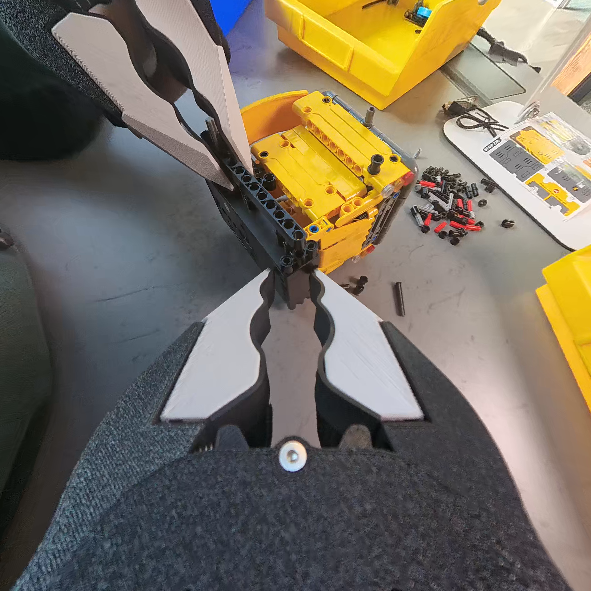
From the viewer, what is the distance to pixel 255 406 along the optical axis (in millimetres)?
71

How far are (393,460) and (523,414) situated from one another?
21.8 cm

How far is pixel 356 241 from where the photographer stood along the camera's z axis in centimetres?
17.1

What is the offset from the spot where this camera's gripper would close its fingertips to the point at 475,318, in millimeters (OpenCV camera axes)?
(160, 35, 68)

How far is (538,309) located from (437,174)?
0.173m

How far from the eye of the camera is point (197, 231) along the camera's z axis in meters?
0.226

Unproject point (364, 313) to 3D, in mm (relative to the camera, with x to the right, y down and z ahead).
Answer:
(27, 7, 99)

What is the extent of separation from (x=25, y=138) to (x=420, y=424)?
0.366 metres

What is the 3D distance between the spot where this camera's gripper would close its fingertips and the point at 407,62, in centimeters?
28.6

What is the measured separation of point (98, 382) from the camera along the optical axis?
0.558 ft

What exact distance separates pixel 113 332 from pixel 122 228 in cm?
9.5

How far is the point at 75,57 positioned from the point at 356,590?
8.35 inches

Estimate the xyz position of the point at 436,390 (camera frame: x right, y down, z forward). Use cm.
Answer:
(3.9, 2.7, 6.9)

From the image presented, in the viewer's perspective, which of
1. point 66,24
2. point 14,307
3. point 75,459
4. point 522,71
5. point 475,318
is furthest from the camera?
point 522,71

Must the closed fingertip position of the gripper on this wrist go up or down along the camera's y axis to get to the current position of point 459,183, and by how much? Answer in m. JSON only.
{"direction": "up", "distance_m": 0.113}

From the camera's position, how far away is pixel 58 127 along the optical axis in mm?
235

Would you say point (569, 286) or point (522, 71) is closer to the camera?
point (569, 286)

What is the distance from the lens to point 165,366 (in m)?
0.076

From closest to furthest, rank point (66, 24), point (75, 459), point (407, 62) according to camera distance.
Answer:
1. point (66, 24)
2. point (75, 459)
3. point (407, 62)

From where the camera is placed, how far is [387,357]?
0.261 ft

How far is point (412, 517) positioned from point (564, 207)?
0.394 m

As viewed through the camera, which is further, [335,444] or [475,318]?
[475,318]

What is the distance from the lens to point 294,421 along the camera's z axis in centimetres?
17.4

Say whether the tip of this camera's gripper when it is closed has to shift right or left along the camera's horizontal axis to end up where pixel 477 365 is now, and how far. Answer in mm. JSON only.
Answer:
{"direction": "right", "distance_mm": 149}

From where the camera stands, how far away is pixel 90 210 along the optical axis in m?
0.222

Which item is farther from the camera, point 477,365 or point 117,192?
point 117,192

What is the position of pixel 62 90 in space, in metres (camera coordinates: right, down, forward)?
(-0.232, -0.204, 0.247)
